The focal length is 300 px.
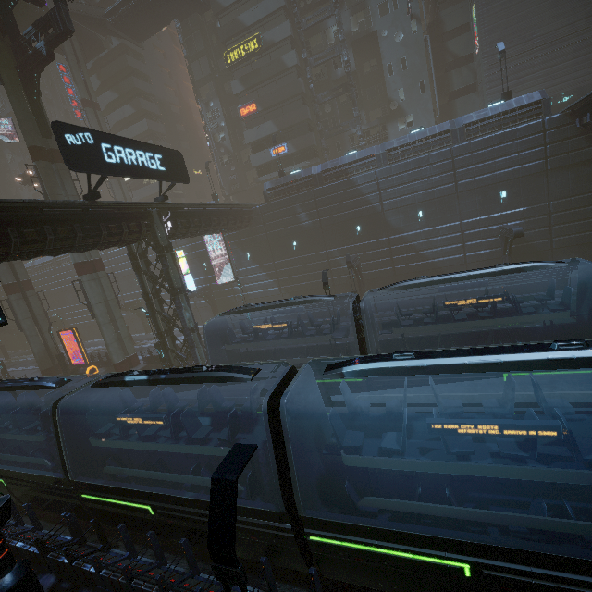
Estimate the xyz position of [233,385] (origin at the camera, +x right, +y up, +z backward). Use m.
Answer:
(-3.24, -4.63, -15.34)

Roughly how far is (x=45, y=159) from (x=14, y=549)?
82.5 ft

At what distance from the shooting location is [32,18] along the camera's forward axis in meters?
36.6

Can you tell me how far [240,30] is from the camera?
35.7m

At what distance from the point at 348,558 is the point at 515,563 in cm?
324

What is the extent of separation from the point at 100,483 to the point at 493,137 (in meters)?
31.0

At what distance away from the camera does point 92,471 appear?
34.1 ft

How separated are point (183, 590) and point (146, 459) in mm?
3760

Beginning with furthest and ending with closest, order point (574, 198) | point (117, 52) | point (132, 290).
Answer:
1. point (117, 52)
2. point (132, 290)
3. point (574, 198)

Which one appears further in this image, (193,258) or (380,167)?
(193,258)

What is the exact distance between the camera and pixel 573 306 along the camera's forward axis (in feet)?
59.2

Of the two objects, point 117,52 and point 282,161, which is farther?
point 117,52

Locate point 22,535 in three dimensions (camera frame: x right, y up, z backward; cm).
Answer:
(-940, -822, -1018)

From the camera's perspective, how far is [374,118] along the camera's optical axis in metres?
40.0

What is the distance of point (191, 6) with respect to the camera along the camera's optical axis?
35.9m

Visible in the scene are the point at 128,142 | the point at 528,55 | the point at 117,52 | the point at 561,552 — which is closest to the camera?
the point at 561,552

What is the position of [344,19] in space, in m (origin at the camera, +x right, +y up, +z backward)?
(5.64, 32.07, -34.38)

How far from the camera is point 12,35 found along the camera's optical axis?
21578 mm

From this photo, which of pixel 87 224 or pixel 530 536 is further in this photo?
pixel 87 224

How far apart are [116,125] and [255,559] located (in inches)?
2374

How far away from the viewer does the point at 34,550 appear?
9148mm

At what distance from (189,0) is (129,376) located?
46144 mm

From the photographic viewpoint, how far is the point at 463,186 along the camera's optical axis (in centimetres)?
2420
